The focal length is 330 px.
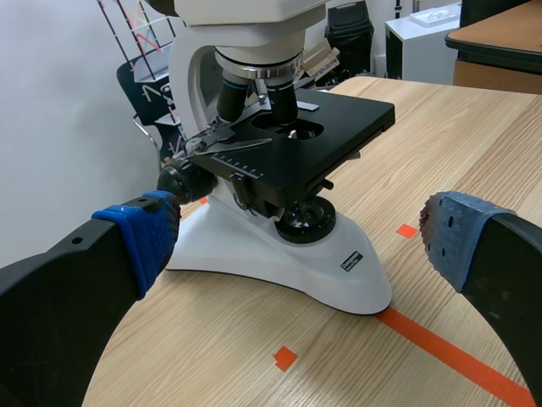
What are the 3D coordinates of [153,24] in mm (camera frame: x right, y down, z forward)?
(-402, -620, 1103)

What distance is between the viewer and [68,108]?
1188 mm

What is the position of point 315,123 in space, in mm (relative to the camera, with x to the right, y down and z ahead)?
(35, -72, 280)

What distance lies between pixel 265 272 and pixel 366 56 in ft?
7.559

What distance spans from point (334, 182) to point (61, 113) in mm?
1103

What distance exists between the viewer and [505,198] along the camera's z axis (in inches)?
16.49

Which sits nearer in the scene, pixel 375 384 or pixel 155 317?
pixel 375 384

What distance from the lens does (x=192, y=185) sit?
1.124ft

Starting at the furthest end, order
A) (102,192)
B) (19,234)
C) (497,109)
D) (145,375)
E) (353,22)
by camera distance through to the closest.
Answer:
(353,22)
(102,192)
(19,234)
(497,109)
(145,375)

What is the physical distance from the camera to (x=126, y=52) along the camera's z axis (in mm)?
1254

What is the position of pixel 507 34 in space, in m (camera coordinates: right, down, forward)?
(0.620, -0.464, 0.874)

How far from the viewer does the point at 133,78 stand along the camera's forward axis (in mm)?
1175

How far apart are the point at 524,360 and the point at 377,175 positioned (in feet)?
1.491

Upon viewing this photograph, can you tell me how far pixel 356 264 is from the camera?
0.322 meters

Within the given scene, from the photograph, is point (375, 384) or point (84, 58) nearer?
point (375, 384)

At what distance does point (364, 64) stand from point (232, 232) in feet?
7.514

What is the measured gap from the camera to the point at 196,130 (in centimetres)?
31.9

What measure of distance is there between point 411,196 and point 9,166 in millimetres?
1158

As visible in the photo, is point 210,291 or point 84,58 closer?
point 210,291

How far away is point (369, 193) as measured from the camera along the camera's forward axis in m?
0.484

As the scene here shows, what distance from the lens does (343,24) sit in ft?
7.202

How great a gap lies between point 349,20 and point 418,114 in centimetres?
189.5

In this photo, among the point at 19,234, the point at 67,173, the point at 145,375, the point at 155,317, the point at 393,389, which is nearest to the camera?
the point at 393,389
